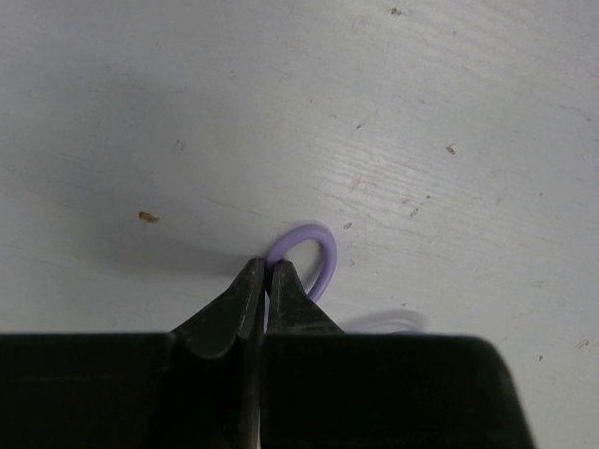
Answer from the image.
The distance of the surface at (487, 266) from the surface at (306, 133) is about 9.2 cm.
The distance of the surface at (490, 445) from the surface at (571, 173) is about 14.2 cm.
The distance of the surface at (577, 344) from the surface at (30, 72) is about 24.2 cm.
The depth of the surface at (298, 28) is 11.1 cm.
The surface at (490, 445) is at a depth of 2.9 cm.
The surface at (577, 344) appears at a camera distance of 18.5 cm.
